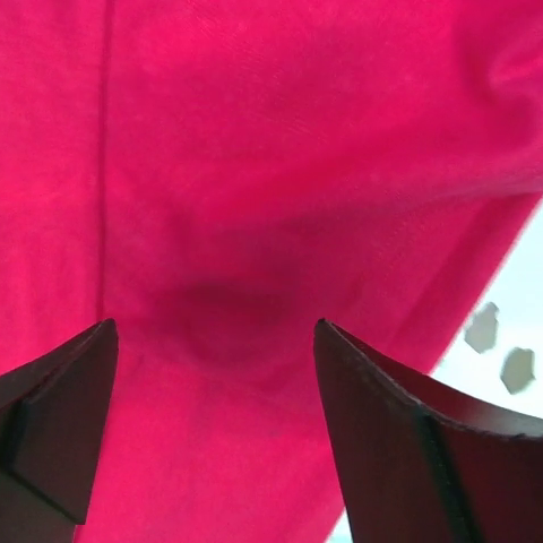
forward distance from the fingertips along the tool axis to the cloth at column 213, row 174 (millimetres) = 48
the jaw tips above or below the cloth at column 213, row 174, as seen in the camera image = below
